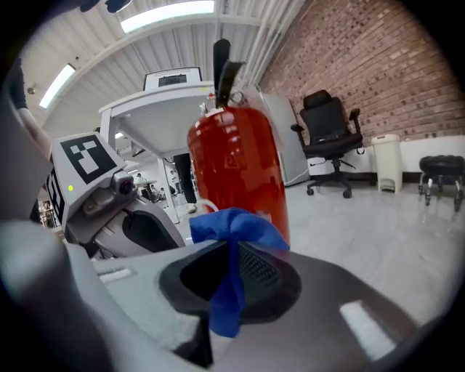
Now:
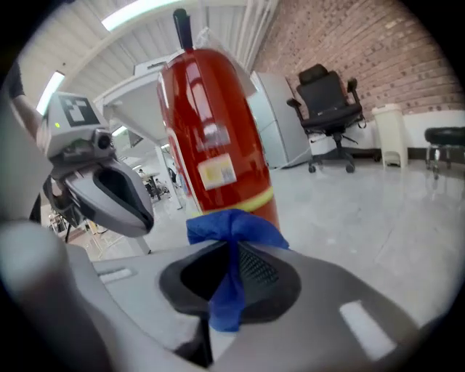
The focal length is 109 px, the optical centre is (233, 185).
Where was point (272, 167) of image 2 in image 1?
hidden
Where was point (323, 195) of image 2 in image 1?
[322, 224]
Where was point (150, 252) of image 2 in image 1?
hidden
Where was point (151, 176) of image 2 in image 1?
[148, 183]
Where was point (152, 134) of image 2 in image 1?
[157, 147]
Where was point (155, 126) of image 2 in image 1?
[161, 139]
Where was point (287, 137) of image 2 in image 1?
[287, 158]
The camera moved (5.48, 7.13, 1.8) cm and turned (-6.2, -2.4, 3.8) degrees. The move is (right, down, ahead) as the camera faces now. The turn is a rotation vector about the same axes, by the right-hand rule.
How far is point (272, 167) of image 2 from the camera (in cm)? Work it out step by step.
Match in image 1: hidden, so can't triangulate
Depth by eye ≈ 184.9 cm
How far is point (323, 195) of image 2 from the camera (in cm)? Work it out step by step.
Match in image 1: (322, 224)
Lens distortion: too large to triangulate
Depth by eye ≈ 43.7 cm
